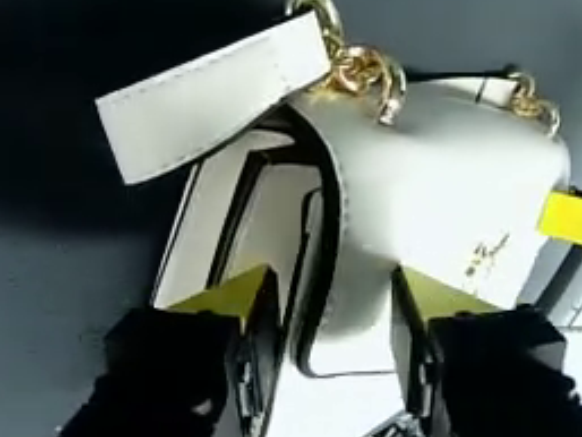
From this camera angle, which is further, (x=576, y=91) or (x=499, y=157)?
(x=576, y=91)

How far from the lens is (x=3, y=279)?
117 millimetres

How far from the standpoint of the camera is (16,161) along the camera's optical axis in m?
0.10

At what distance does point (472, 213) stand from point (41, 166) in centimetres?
13.1

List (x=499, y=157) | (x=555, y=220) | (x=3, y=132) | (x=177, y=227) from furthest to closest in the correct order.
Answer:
(x=555, y=220) → (x=499, y=157) → (x=177, y=227) → (x=3, y=132)

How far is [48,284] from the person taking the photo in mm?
127

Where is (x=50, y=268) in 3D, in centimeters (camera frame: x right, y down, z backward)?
(-6.8, 1.7, -12.4)

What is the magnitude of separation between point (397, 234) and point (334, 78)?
1.74 inches

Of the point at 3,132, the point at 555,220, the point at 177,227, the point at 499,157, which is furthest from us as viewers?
the point at 555,220

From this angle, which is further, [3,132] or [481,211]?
[481,211]

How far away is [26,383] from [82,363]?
0.02m

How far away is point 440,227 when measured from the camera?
0.14 meters

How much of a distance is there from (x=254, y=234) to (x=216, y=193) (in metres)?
0.02

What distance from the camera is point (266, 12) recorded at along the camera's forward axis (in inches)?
4.71

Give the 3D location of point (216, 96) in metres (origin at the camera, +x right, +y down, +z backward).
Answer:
(-0.015, -0.024, -0.093)

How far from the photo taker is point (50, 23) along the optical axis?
88 millimetres

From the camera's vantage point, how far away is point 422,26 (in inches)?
6.35

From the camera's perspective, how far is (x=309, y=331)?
0.11 metres

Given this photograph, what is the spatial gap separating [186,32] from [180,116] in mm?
32

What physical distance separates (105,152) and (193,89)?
0.04 metres

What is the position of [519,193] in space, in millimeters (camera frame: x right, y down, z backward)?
(93, -7, -180)

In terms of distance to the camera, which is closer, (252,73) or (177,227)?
(252,73)

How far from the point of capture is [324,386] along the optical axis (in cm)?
13.7
